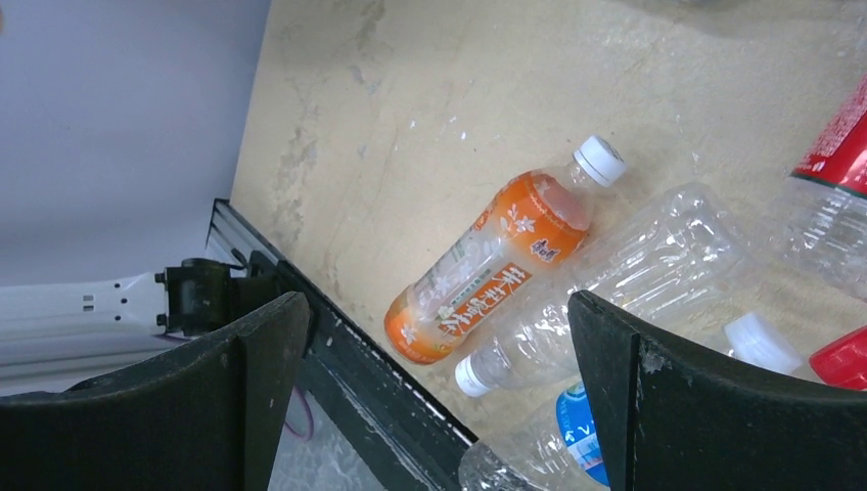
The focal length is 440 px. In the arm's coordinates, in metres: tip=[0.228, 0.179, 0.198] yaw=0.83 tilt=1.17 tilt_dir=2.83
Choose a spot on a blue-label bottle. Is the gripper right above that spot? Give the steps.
Blue-label bottle: pixel (573, 441)
Going straight down, the gripper lands at: (646, 294)
Offset right in the image ≈ -0.023 m
Offset up in the image ≈ -0.082 m
Image right, in the arm's axes = (cos(yaw), sin(yaw)) = (cos(0.83), sin(0.83)) = (0.675, 0.738)
Image up, in the arm's axes = (-sin(yaw), cos(yaw)) = (-0.738, 0.675)
Move = offset right · image right + offset up · image up = -0.023 · (0.675, 0.738) + (-0.082) · (-0.738, 0.675) = (0.045, -0.072) m
Goal = tip + move = (0.228, 0.179) + (0.045, -0.072) = (0.273, 0.107) m
Distance to move = √(0.045² + (-0.072)²) = 0.085 m
Lined up (within 0.02 m)? 0.085 ≥ 0.02, so no
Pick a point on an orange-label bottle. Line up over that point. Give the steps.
Orange-label bottle: pixel (492, 266)
Going straight down, the gripper lands at: (646, 294)
Offset right in the image ≈ -0.078 m
Offset up in the image ≈ 0.020 m
Image right, in the arm's axes = (cos(yaw), sin(yaw)) = (cos(0.83), sin(0.83)) = (0.675, 0.738)
Image up, in the arm's axes = (-sin(yaw), cos(yaw)) = (-0.738, 0.675)
Move = offset right · image right + offset up · image up = -0.078 · (0.675, 0.738) + 0.020 · (-0.738, 0.675) = (-0.067, -0.044) m
Goal = tip + move = (0.228, 0.179) + (-0.067, -0.044) = (0.161, 0.135) m
Distance to move = √((-0.067)² + (-0.044)²) = 0.080 m
Lined up before the move (within 0.02 m)? 0.080 ≥ 0.02, so no
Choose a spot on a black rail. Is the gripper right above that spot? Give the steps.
Black rail: pixel (349, 358)
Going straight down, the gripper lands at: (646, 294)
Offset right in the image ≈ -0.325 m
Offset up in the image ≈ -0.070 m
Image right, in the arm's axes = (cos(yaw), sin(yaw)) = (cos(0.83), sin(0.83)) = (0.675, 0.738)
Image up, in the arm's axes = (-sin(yaw), cos(yaw)) = (-0.738, 0.675)
Move = offset right · image right + offset up · image up = -0.325 · (0.675, 0.738) + (-0.070) · (-0.738, 0.675) = (-0.168, -0.287) m
Goal = tip + move = (0.228, 0.179) + (-0.168, -0.287) = (0.060, -0.108) m
Distance to move = √((-0.168)² + (-0.287)²) = 0.333 m
Lined up (within 0.02 m)? 0.333 ≥ 0.02, so no
